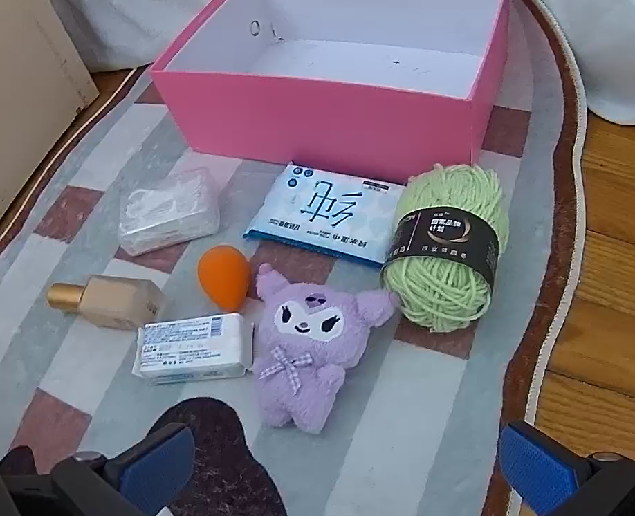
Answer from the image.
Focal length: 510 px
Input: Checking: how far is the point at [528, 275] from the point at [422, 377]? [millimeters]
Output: 130 millimeters
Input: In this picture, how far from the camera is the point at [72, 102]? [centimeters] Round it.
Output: 63 centimeters
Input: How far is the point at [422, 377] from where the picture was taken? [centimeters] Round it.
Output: 36 centimeters
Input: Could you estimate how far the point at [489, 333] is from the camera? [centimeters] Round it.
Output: 37 centimeters
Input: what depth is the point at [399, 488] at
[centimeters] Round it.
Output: 31 centimeters
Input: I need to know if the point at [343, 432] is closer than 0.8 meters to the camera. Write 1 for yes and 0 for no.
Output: 1
